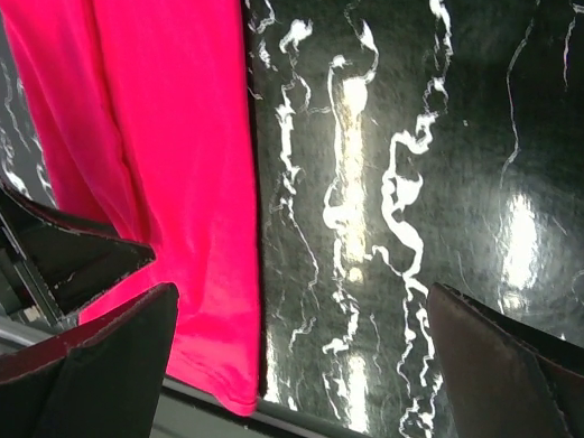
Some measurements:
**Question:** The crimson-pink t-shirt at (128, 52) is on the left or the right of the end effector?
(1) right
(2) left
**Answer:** 2

